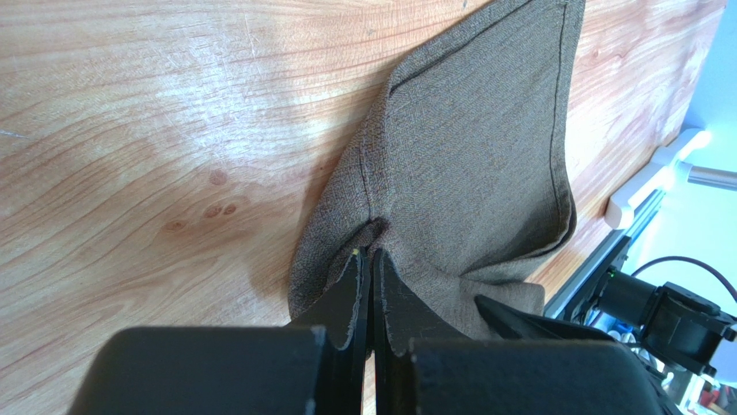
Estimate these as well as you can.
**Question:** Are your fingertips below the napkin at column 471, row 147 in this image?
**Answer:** Yes

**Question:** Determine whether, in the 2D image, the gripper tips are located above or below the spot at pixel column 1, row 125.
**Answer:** Below

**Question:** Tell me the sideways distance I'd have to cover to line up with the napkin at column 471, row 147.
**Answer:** Right by 0.052 m

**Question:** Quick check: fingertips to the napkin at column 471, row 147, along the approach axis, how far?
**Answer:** Approx. 0.073 m

